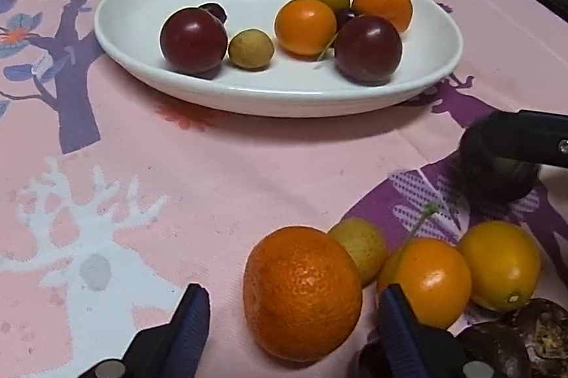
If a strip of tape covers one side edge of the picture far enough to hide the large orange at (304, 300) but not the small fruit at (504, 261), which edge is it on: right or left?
Left.
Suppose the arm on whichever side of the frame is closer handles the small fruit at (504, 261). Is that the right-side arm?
Yes.
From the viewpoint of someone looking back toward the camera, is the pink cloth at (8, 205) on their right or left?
Right.
